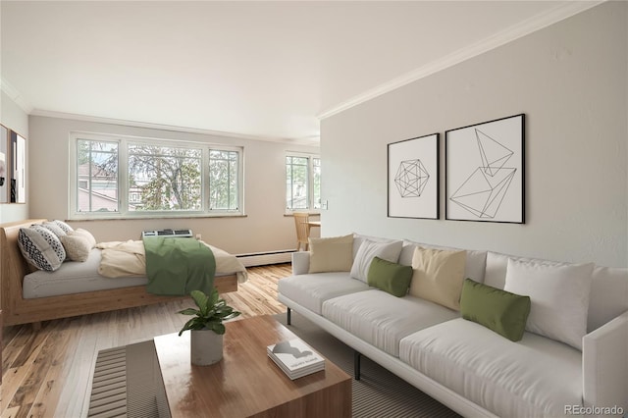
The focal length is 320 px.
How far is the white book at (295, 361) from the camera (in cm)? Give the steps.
Endpoints: (267, 347), (324, 368)
True size: about 30.8 cm
Apparent size = sqrt((324 - 267)^2 + (368 - 347)^2) = 61 px
Distance = focal length * true size / apparent size = 320 * 30.8 / 61 = 161.6 cm
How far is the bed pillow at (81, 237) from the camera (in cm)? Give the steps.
Endpoints: (74, 230), (94, 246)
True size: about 31.7 cm
Apparent size = sqrt((94 - 74)^2 + (246 - 230)^2) = 26 px
Distance = focal length * true size / apparent size = 320 * 31.7 / 26 = 390.2 cm
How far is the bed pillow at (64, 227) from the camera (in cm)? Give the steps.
Endpoints: (56, 219), (71, 232)
True size: about 23.9 cm
Apparent size = sqrt((71 - 56)^2 + (232 - 219)^2) = 20 px
Distance = focal length * true size / apparent size = 320 * 23.9 / 20 = 382.4 cm
